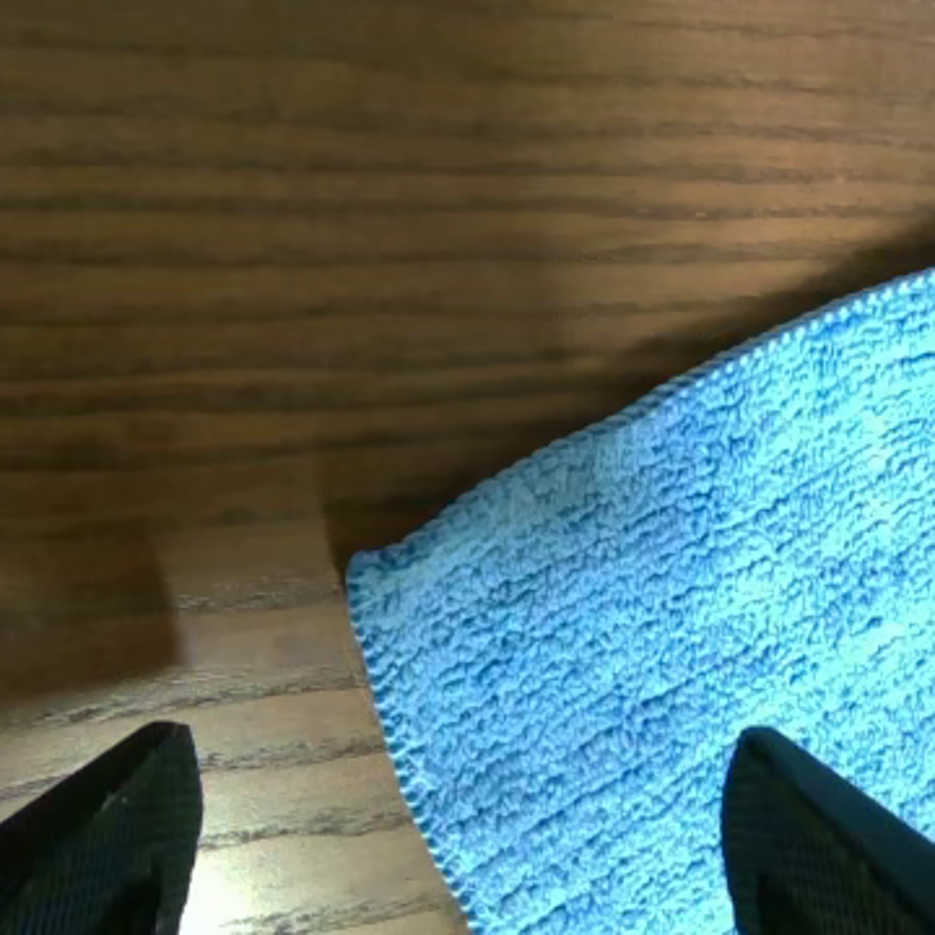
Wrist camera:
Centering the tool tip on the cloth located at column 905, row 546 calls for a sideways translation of 0.080 m right.
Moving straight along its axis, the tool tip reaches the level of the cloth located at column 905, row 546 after 0.057 m.
